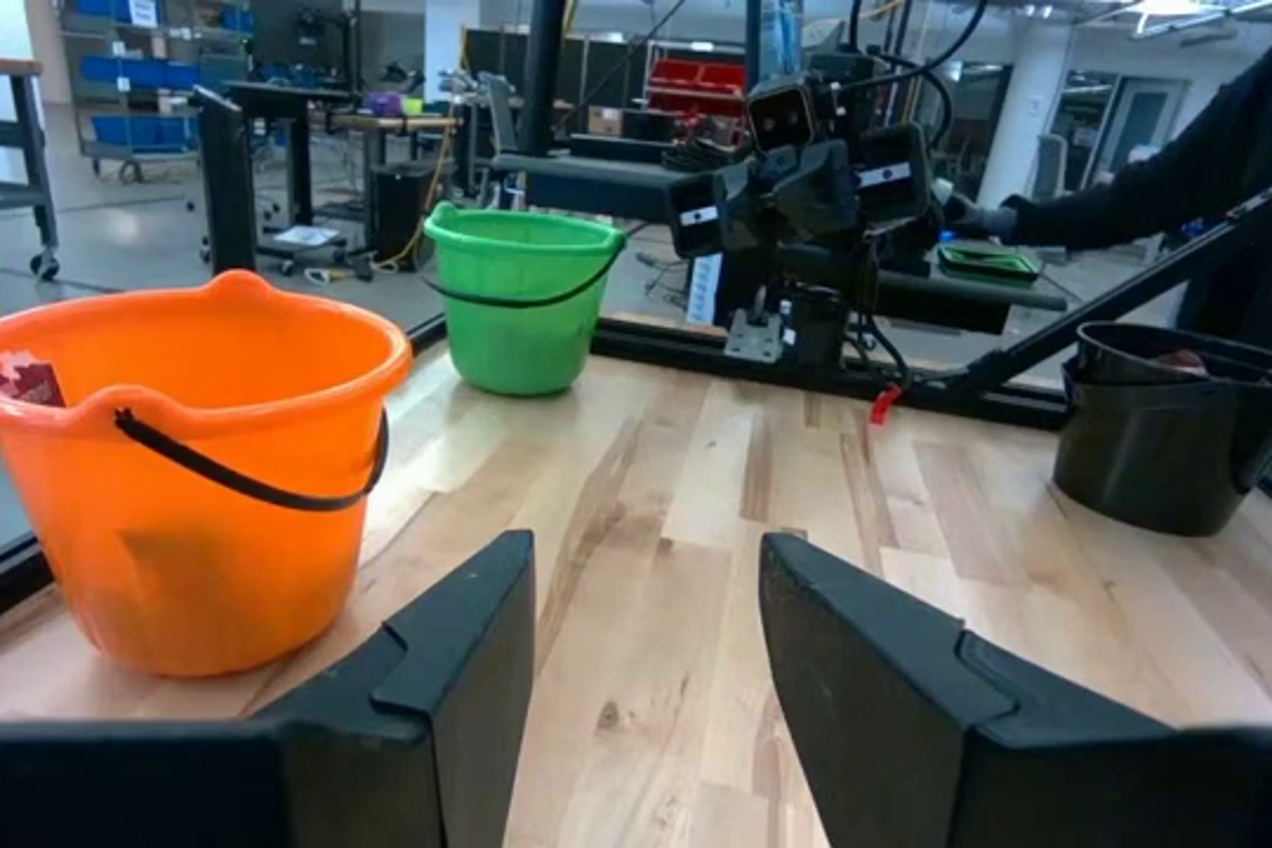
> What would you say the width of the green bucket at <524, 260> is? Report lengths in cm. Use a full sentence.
The breadth of the green bucket at <524, 260> is about 13.0 cm.
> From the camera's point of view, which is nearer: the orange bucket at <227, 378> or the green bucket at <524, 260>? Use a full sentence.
Between the orange bucket at <227, 378> and the green bucket at <524, 260>, the one that comes first in depth is the orange bucket.
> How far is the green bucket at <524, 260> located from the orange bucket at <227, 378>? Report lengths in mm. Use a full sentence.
Measured point to point, the green bucket at <524, 260> and the orange bucket at <227, 378> are 251 mm apart.
